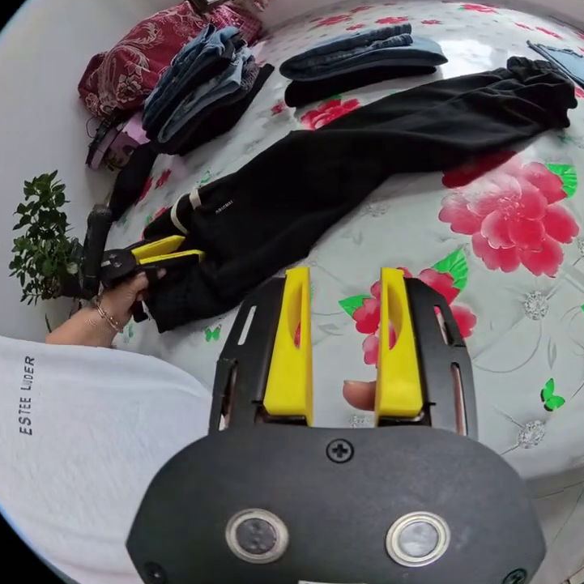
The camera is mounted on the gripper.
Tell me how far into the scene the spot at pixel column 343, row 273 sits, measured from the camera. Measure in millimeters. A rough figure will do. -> 278 mm
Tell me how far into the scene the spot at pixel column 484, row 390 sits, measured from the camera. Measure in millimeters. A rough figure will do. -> 164 mm
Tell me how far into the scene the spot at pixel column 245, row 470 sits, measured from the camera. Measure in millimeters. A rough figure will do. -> 45 mm
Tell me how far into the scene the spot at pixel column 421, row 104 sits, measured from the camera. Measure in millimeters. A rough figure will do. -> 268 mm
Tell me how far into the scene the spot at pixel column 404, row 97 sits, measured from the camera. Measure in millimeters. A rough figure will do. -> 285 mm
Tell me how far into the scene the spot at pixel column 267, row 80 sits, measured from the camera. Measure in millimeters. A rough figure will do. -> 584 mm
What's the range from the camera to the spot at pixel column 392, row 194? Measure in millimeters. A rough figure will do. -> 268 mm
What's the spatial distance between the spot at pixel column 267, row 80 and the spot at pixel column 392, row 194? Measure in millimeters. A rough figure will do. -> 718 mm
